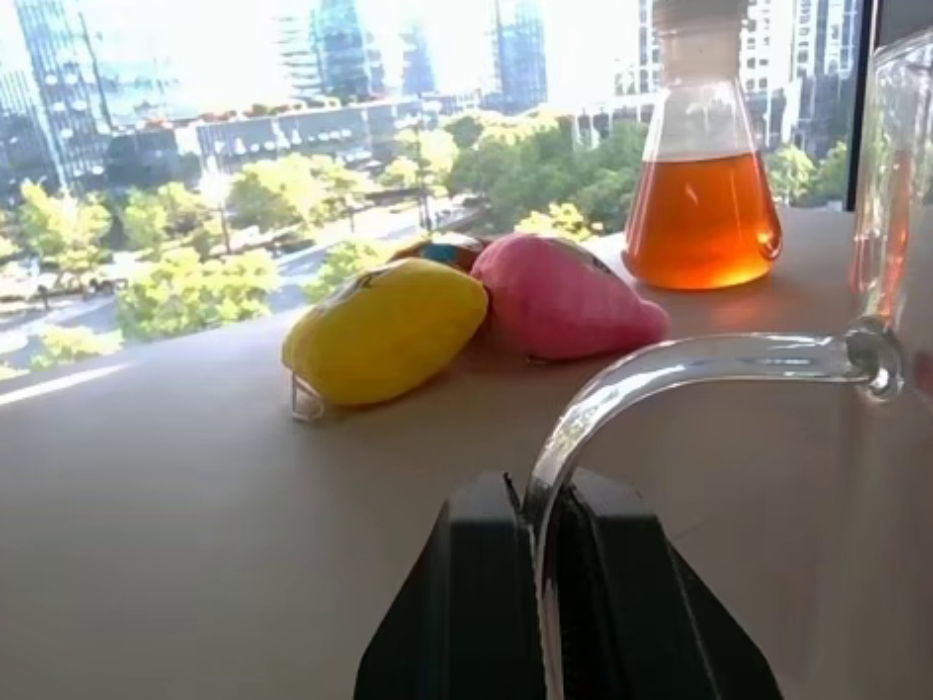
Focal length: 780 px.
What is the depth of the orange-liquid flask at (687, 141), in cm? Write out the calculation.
Actual size ≈ 17.3 cm
Endpoints: (667, 0), (709, 288)
Apparent size = √((709 − 667)² + (288 − 0)²) = 291 px
Depth = focal length × actual size ÷ apparent size = 780 × 17.3 ÷ 291 = 46.4 cm
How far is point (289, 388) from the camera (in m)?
0.411
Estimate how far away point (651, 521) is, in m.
0.079
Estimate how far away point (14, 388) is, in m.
0.464
